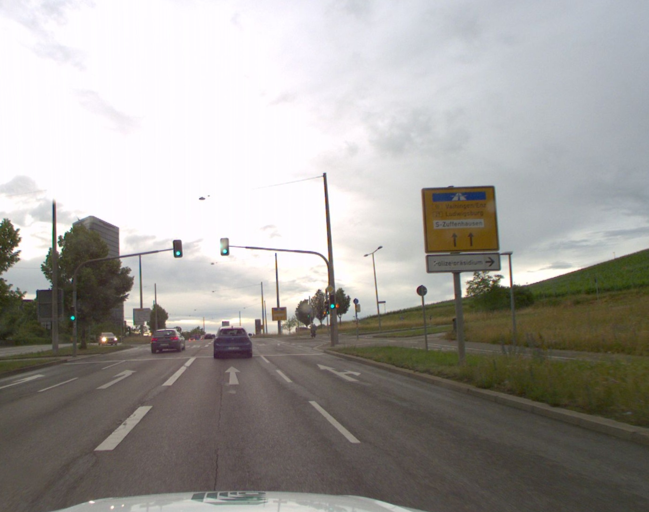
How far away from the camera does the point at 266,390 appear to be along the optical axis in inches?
390

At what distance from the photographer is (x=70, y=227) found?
106ft

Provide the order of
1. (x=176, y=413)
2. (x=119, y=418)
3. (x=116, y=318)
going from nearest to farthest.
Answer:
(x=119, y=418), (x=176, y=413), (x=116, y=318)

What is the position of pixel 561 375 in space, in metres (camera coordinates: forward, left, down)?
(8.65, -3.89, 2.08)

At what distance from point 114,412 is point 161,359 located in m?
13.2

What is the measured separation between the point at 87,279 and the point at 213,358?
53.1ft

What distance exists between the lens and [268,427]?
6356mm

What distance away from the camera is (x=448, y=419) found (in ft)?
23.5

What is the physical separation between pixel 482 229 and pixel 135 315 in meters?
53.3

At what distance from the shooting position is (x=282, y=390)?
9.93 meters

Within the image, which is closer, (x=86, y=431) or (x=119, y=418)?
(x=86, y=431)

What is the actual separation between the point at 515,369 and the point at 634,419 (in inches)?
114

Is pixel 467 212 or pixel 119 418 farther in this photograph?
pixel 467 212

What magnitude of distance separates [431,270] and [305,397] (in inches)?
231

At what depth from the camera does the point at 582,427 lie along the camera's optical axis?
6.81 metres

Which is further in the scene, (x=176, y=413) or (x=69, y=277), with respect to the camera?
(x=69, y=277)

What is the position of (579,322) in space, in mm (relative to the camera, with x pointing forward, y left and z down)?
(22029, -10422, 2974)

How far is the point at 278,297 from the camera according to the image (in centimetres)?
6268

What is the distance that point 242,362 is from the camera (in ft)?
57.5

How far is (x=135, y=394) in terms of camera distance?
30.1ft

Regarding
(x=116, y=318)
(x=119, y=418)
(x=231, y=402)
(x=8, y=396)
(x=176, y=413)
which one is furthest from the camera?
(x=116, y=318)

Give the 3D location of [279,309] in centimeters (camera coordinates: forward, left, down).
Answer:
(6224, 650, 728)

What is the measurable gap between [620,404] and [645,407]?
0.60m
